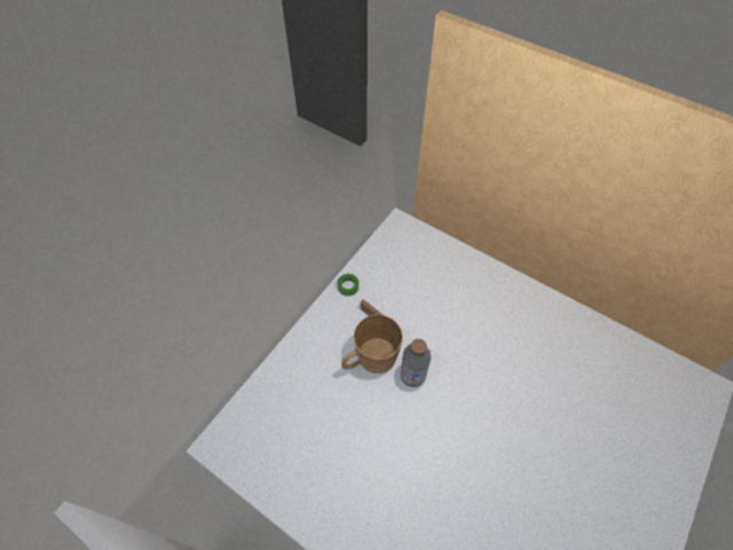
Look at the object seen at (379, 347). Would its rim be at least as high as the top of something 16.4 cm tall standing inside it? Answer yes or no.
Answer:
no
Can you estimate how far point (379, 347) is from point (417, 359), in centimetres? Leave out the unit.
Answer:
15.4
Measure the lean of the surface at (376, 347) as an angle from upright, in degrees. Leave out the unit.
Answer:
90
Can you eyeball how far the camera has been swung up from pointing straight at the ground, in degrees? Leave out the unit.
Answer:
33
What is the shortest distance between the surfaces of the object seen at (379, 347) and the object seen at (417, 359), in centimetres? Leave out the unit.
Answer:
0.9
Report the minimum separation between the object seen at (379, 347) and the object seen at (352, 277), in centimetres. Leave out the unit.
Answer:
11.5
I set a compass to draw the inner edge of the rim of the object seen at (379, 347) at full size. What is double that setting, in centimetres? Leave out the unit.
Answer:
9.4
